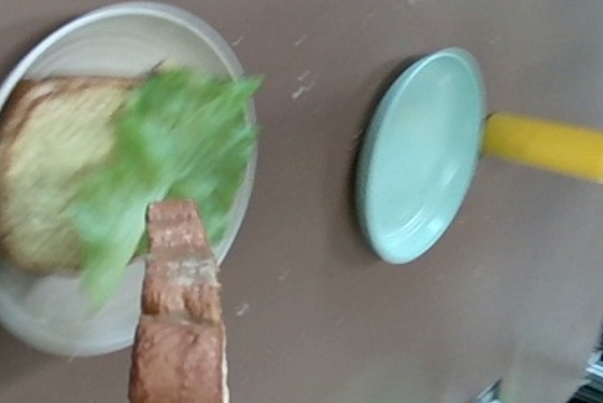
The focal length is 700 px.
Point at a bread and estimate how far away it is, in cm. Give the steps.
Pixel: (55, 125)
Edges: (16, 264), (76, 77)
Size in pixels = √((76 - 16)² + (264 - 77)²) = 196 px
True size ≈ 10.0 cm
Distance = focal length · true size / size in pixels = 700 · 10.0 / 196 = 35.7 cm
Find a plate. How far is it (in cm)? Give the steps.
Pixel: (425, 138)
Edges: (384, 260), (454, 49)
Size in pixels = √((454 - 384)² + (260 - 49)²) = 222 px
True size ≈ 20.0 cm
Distance = focal length · true size / size in pixels = 700 · 20.0 / 222 = 63.1 cm
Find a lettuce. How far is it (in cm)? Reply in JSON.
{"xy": [183, 134], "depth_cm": 39.2}
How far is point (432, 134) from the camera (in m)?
0.679
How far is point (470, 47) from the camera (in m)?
0.702
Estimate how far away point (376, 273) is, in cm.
69.3
